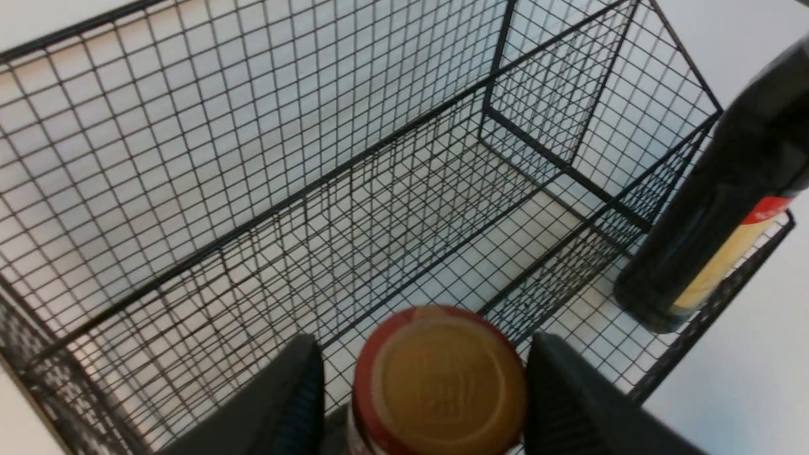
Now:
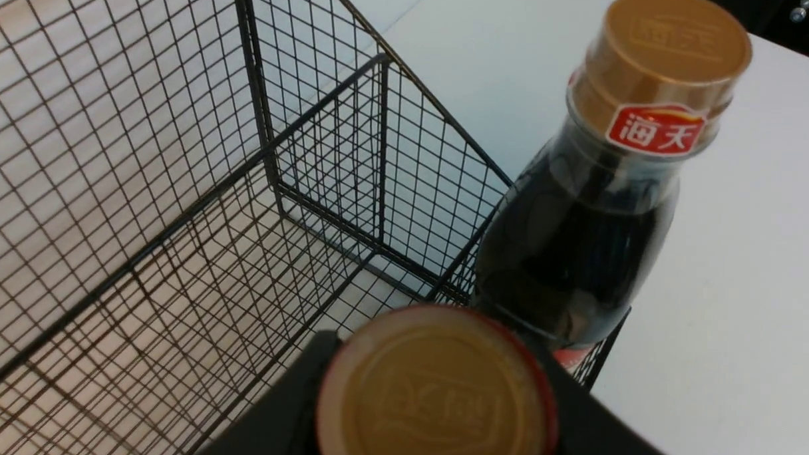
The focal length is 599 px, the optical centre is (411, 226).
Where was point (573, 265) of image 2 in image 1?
[806, 120]
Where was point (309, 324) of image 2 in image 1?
[496, 223]
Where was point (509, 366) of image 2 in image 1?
on the gripper
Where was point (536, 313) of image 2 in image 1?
[764, 160]
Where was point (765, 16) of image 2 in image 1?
out of view
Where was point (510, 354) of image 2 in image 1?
on the gripper
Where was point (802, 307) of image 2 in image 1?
out of view
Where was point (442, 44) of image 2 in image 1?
hidden
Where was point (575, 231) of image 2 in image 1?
out of view
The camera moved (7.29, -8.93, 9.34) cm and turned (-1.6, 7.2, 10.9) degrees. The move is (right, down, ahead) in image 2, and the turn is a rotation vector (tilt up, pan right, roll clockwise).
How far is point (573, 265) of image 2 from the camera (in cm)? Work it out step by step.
Match in image 1: (806, 120)
Lens distortion: small
With the camera's turn undone = (806, 120) rotated by (1.6, -7.2, -10.9) degrees = (682, 49)
Parallax in y = 49 - 265 = -216 px
Pixels from centre = 49 - 226 = -177 px
Depth = (focal length * move down - pixels from centre * move ahead) / parallax = (599 * (-8.93) - (-177) * 9.34) / (-216) = (-5349.07 - (-1653.18)) / (-216) = -3695.89 / (-216) = 17.1 cm
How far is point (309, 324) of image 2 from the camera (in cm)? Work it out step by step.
Match in image 1: (496, 223)
Lens distortion: small
With the camera's turn undone = (496, 223) rotated by (1.6, -7.2, -10.9) degrees = (417, 198)
Parallax in y = 198 - 324 = -126 px
Pixels from centre = 198 - 226 = -28 px
Depth = (focal length * move down - pixels from centre * move ahead) / parallax = (599 * (-8.93) - (-28) * 9.34) / (-126) = (-5349.07 - (-261.52)) / (-126) = -5087.55 / (-126) = 40.4 cm
